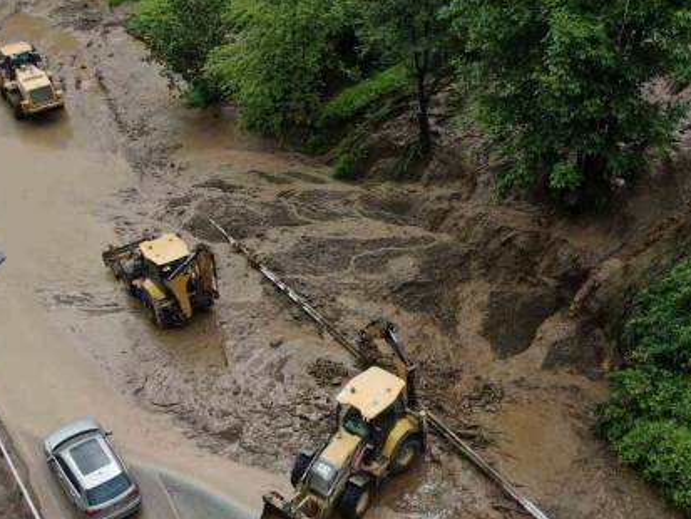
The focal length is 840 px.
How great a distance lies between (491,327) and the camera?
22.3 metres

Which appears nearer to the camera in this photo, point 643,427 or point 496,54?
point 643,427

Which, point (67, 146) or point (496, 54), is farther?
point (67, 146)

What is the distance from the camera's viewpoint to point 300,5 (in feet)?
98.7

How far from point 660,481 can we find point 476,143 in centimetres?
1362

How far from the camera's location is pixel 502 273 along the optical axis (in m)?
23.4

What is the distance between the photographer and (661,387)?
18.6 m

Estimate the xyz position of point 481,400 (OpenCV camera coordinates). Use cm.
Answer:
(337, 351, 2062)

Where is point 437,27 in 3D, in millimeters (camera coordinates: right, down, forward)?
(2990, -7499, 27035)

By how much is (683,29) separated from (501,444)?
10624mm

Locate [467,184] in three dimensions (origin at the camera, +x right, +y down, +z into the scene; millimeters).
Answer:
(3931, -2390, 26743)

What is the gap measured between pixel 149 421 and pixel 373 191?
11341 mm

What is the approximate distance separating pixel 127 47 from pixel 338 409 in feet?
96.8

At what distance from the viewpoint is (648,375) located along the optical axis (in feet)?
62.2

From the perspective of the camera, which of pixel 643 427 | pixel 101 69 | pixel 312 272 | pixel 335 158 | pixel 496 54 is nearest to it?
pixel 643 427

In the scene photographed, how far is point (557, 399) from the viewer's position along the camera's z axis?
2024 cm

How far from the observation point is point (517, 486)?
18.6 meters

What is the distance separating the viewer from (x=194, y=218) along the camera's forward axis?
2905 centimetres

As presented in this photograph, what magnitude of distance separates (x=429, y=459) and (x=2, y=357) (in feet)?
40.3

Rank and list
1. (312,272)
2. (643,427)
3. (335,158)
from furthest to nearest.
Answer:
1. (335,158)
2. (312,272)
3. (643,427)

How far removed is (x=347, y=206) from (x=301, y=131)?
6.32 meters

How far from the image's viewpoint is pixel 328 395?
21462 millimetres

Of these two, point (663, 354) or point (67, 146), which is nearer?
point (663, 354)
